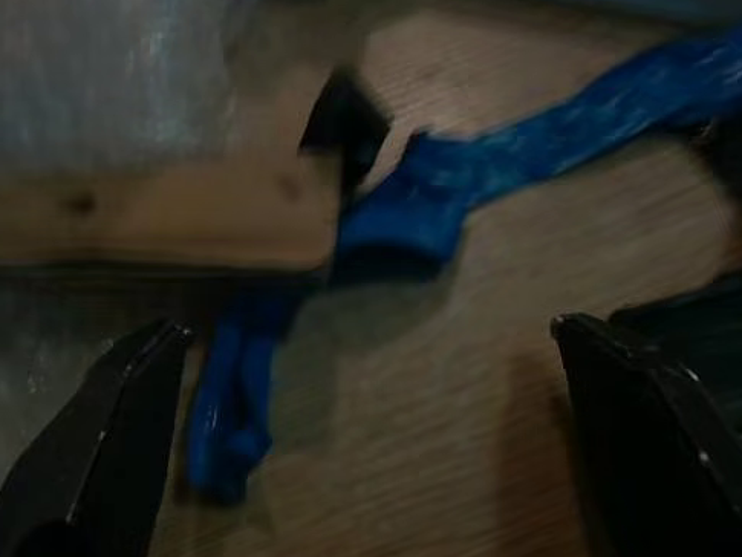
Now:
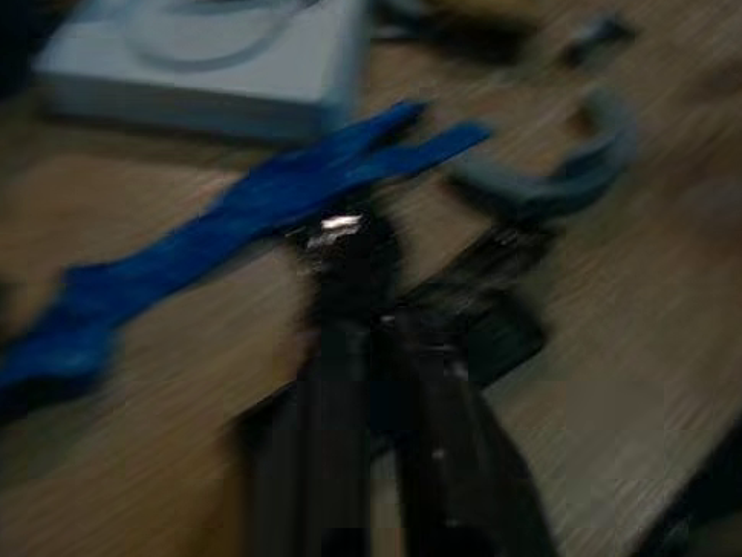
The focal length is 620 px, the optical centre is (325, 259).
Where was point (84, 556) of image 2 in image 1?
[456, 431]
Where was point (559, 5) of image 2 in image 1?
out of view
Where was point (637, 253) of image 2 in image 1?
out of view
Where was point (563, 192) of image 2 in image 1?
out of view
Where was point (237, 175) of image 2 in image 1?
[637, 52]
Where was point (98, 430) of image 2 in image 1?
[470, 297]
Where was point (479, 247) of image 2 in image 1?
out of view
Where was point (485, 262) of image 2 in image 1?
out of view
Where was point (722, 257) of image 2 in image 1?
out of view
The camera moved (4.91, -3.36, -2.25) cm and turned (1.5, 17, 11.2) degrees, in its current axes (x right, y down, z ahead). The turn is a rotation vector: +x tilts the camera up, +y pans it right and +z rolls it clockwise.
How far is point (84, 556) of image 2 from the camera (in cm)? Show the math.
Same point in image 1: (456, 431)
Lens distortion: small
Corrected for the turn = (456, 431) rotated by (-1.5, -17, -11.2) degrees = (303, 434)
Shift in x = 303 - 84 = 219 px
Pixels from centre = 303 - 325 = -22 px
Depth = (focal length × move right - pixels from centre × move ahead) / shift = (620 × 4.91 - (-22) × (-2.25)) / 219 = (3044.2 - 49.5) / 219 = 2994.7 / 219 = 13.7 cm
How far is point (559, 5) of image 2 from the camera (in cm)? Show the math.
Same point in image 1: out of view, so can't triangulate
Depth ≈ 25.4 cm
